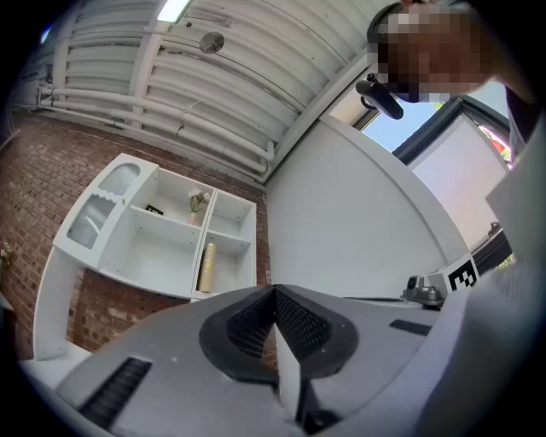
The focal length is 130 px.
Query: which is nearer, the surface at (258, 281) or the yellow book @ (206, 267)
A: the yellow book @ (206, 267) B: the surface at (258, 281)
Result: A
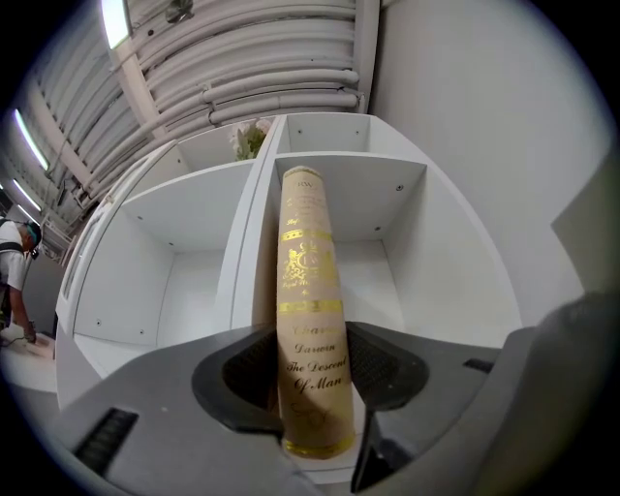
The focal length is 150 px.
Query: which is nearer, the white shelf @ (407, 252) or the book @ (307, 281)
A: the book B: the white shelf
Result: A
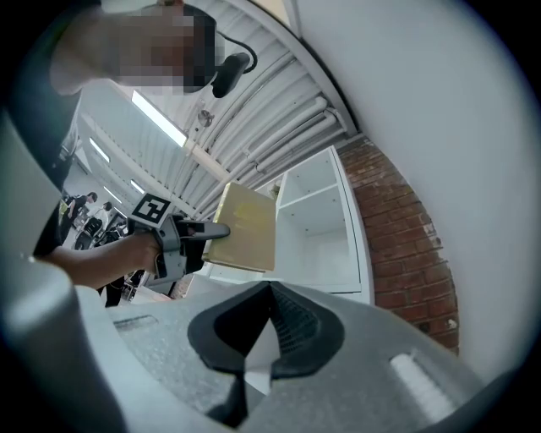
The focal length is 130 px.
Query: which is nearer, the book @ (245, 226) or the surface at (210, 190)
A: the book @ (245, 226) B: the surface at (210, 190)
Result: A
